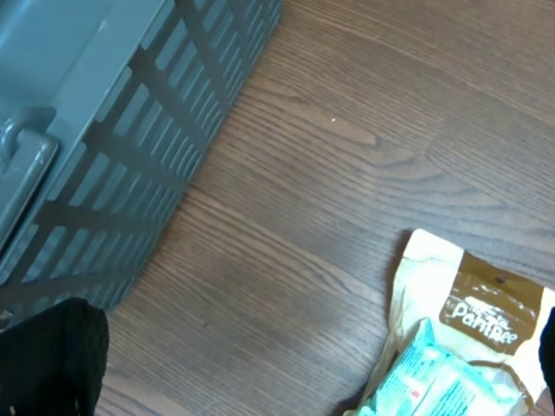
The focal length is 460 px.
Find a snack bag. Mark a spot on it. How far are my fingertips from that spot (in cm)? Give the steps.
Where the fingertips would meet: pixel (314, 326), depth ≈ 9.5 cm
Snack bag: pixel (471, 310), depth ≈ 35.1 cm
Forward = object depth - fingertip depth = 35.1 - 9.5 = 25.6 cm
Right of the fingertips ≈ 11.9 cm
Down from the fingertips ≈ 7.9 cm
Distance = sqrt(forward^2 + right^2 + down^2) = sqrt(25.6^2 + 11.9^2 + 7.9^2) = 29.3 cm
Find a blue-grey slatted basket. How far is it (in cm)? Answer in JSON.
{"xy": [73, 25], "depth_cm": 42.0}
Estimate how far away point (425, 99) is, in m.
0.432
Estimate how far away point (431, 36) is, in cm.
44.6
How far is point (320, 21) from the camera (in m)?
0.448
